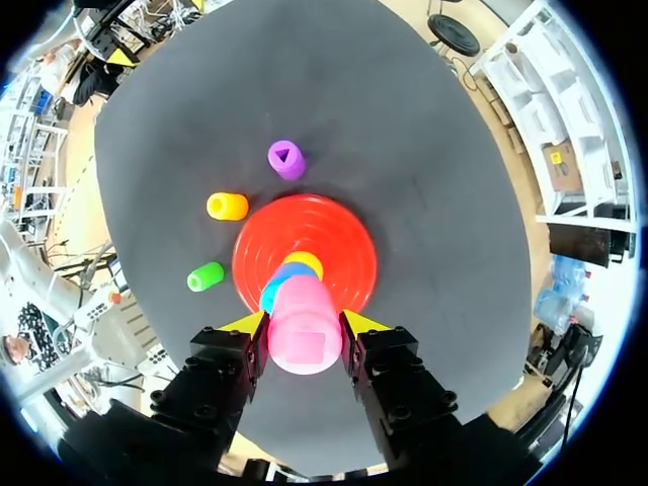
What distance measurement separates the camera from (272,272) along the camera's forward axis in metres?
0.232

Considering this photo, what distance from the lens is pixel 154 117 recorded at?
25.4 centimetres

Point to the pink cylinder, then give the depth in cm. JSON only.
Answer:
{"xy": [304, 329], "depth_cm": 7.9}

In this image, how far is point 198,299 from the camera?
0.894ft

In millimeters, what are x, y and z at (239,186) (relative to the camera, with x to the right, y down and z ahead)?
(-90, -62, 252)

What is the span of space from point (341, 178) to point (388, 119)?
10.1cm

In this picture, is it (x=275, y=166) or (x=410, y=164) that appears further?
(x=410, y=164)

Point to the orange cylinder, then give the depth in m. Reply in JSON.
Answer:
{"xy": [227, 206], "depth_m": 0.205}

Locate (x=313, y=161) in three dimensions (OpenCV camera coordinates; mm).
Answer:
(2, -89, 242)

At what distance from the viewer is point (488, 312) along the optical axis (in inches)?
9.32

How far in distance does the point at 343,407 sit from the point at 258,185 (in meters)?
0.365

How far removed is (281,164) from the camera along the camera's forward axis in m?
0.196

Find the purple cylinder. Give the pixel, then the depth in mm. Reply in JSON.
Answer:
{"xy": [285, 160], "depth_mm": 207}

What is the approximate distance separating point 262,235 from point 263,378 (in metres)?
0.228

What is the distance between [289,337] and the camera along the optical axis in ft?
0.256

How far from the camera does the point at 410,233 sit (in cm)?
24.0

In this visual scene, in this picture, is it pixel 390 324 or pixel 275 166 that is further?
pixel 390 324

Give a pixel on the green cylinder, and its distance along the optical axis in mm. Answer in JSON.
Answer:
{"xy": [206, 275], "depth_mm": 227}

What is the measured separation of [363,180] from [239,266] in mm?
176

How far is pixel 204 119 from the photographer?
0.814ft

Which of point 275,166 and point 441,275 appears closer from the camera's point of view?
point 275,166
